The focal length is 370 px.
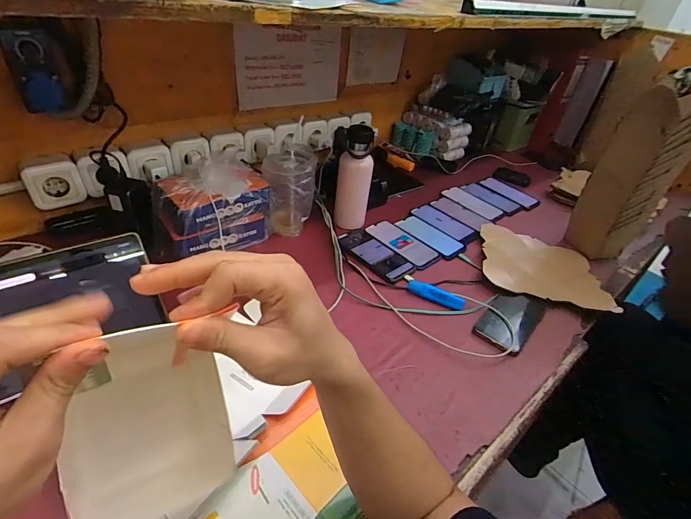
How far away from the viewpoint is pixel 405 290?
0.695 meters

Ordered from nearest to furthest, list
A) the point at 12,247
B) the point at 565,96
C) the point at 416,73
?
the point at 12,247, the point at 416,73, the point at 565,96

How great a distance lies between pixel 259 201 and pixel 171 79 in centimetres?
32.5

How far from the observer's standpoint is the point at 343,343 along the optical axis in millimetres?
270

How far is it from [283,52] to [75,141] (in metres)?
0.483

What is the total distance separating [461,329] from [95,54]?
0.757m

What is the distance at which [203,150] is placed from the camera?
2.650ft

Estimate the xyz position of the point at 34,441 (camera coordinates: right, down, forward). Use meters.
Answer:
(-0.144, 0.084, 0.173)

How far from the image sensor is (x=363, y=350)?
597mm

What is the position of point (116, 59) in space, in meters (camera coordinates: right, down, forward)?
(-0.435, -0.381, 0.712)

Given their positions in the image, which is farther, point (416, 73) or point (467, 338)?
point (416, 73)

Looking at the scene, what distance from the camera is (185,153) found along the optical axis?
79.0 centimetres

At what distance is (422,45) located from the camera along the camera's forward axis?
1.135 metres

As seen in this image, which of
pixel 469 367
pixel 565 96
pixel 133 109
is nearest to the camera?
pixel 469 367

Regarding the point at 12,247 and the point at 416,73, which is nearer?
the point at 12,247

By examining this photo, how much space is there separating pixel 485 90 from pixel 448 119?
0.760 feet

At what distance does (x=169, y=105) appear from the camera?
0.794 metres

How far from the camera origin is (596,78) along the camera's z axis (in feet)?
4.992

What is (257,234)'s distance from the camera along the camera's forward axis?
30.39 inches

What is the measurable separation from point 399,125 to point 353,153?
53.3 centimetres

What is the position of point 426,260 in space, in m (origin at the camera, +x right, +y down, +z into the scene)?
(0.171, 0.002, 0.786)

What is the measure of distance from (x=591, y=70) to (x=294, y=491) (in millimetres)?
1889
